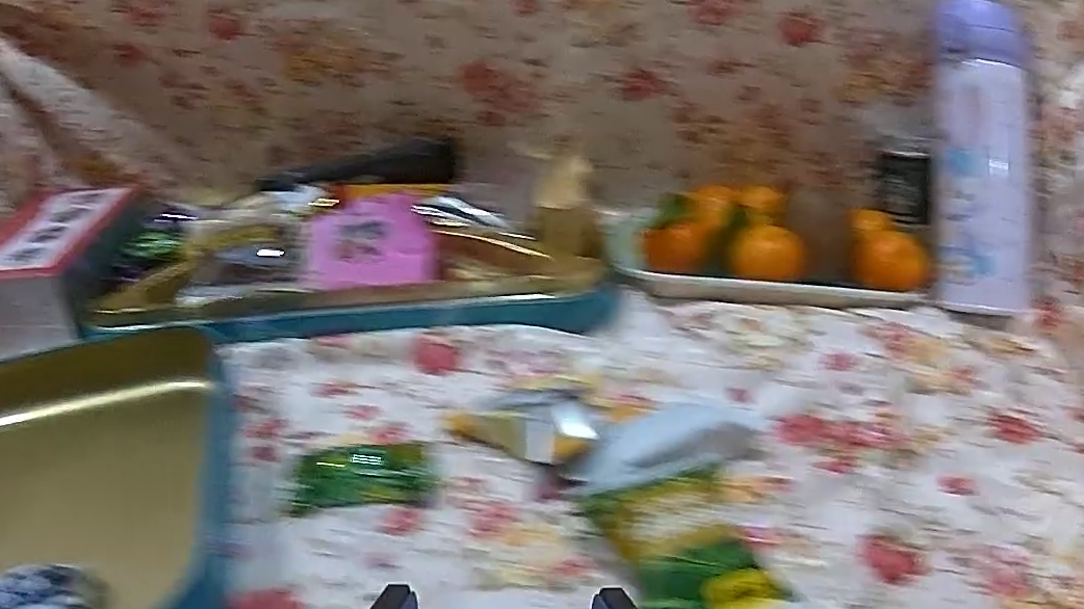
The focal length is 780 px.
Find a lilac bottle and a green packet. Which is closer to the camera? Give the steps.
Lilac bottle: pixel (982, 161), depth ≈ 36.9 cm
Green packet: pixel (352, 475), depth ≈ 28.5 cm
Depths: 28.5 < 36.9
Closer: green packet
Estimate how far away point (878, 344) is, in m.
0.360
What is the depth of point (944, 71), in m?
0.377
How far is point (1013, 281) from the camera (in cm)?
37.6
